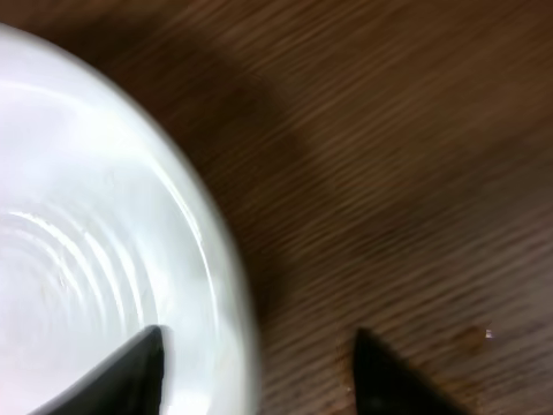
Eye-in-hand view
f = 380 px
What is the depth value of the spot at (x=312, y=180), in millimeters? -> 121 mm
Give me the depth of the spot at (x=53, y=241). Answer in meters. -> 0.132 m
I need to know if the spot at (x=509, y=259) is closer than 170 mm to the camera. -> yes
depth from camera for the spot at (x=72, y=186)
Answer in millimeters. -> 129 mm
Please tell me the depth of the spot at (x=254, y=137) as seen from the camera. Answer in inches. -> 4.8 in
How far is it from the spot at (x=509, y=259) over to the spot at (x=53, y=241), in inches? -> 6.0 in
